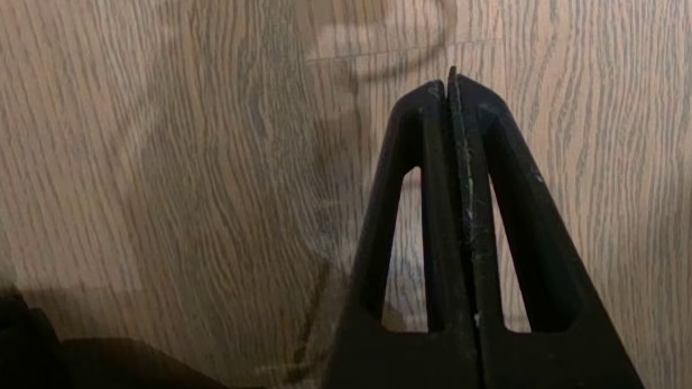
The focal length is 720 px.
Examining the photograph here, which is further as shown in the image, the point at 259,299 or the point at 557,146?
the point at 259,299

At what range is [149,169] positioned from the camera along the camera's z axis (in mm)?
501

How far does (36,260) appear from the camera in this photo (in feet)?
1.78

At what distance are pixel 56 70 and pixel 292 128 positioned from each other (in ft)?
0.51

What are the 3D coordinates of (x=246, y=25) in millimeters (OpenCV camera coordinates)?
(-64, -108, 450)

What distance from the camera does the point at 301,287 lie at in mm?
541

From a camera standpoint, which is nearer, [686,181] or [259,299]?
[686,181]

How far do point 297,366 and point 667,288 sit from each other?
28.6 cm

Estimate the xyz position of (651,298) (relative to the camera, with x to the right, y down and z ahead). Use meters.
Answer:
(0.225, 0.076, 0.532)

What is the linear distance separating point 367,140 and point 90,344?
0.901 ft

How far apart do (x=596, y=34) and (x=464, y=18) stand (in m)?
0.08

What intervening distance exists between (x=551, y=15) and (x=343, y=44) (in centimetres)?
13.1

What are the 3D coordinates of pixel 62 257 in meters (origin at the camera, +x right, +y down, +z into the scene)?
(-0.206, 0.043, 0.539)

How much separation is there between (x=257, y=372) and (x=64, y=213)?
18.9 cm

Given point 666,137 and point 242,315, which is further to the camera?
point 242,315

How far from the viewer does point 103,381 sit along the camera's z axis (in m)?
0.59

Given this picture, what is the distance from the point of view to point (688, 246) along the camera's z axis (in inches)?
20.07

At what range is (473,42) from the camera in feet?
1.46

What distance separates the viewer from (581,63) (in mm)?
449

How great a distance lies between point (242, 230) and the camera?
520 millimetres

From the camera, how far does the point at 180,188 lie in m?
0.51
